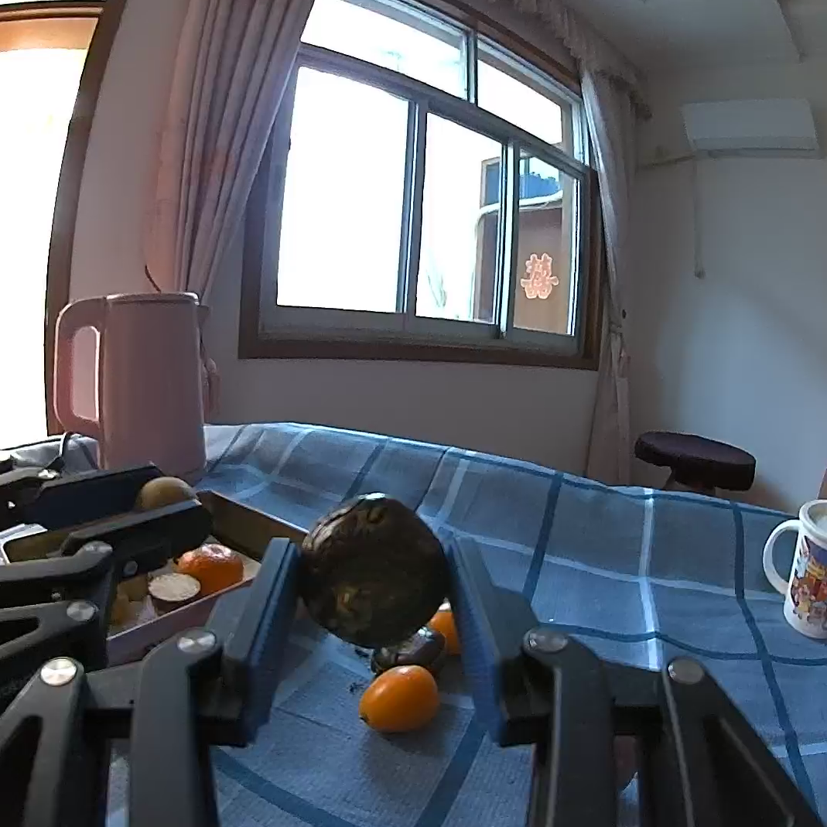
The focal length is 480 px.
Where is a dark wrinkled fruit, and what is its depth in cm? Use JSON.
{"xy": [376, 576], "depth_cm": 10.7}
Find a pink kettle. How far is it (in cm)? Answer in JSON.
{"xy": [148, 363], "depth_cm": 49.2}
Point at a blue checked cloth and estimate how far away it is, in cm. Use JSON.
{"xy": [441, 803], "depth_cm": 16.1}
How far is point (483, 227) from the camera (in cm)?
184.7
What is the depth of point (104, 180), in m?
0.963
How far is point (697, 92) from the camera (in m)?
1.666
